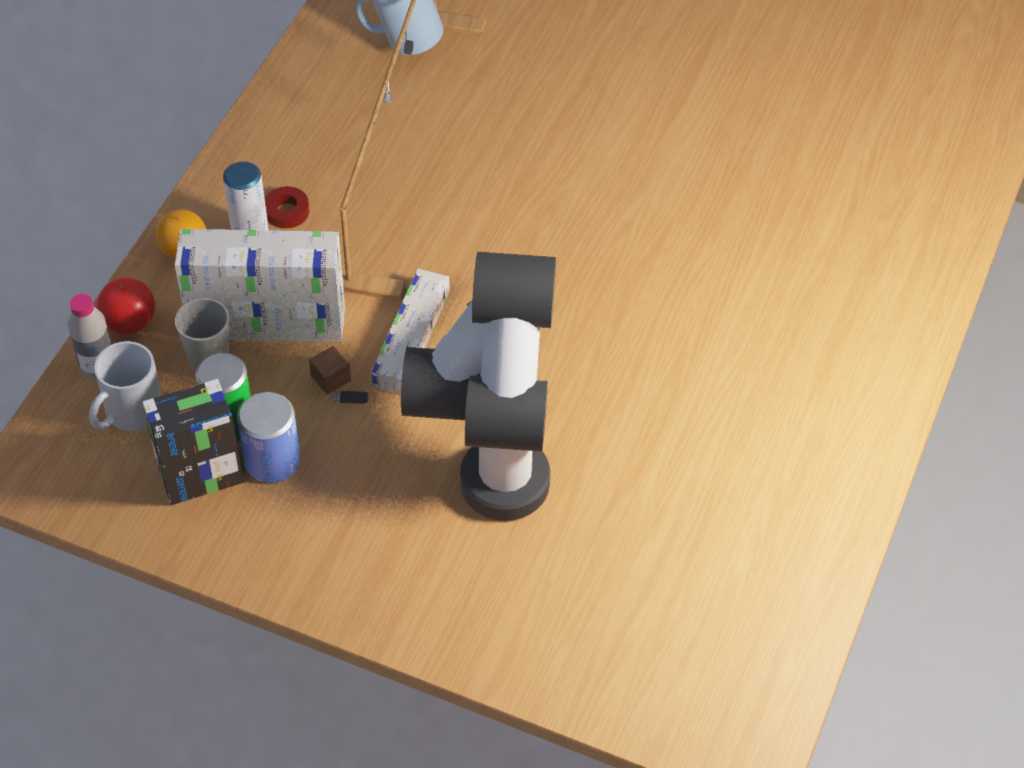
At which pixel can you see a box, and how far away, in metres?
(266, 281), 2.651 metres

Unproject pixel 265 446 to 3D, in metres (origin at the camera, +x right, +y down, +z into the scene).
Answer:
(-0.317, 0.080, 2.545)

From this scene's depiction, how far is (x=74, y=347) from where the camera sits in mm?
2672

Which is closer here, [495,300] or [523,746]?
[495,300]

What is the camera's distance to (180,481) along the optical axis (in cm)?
256.0

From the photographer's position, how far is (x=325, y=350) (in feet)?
8.854

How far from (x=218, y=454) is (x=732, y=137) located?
3.160ft

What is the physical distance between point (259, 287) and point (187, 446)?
0.270 meters

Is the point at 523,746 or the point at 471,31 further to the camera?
the point at 523,746

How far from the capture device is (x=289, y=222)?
112.98 inches

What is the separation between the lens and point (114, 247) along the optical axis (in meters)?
4.045

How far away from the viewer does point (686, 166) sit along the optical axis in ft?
9.720

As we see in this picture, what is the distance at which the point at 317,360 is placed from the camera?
268.9cm

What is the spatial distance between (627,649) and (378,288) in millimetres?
659

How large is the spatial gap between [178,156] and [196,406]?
179.8 cm

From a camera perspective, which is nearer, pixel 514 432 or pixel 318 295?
pixel 514 432

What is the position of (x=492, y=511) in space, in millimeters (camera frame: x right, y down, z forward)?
(-25, 166, 2569)

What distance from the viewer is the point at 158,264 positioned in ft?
9.307
